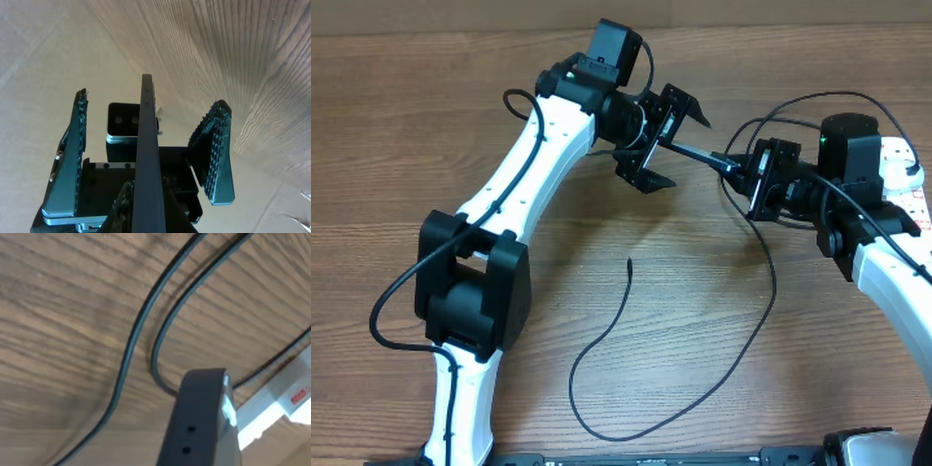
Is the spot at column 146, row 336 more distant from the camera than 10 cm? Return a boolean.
true

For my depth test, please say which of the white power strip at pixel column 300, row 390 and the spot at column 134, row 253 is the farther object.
the white power strip at pixel column 300, row 390

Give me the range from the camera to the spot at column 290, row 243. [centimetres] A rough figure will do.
about 27 cm

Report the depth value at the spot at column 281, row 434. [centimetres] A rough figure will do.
about 62 cm

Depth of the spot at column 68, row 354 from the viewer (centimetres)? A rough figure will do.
about 24 cm

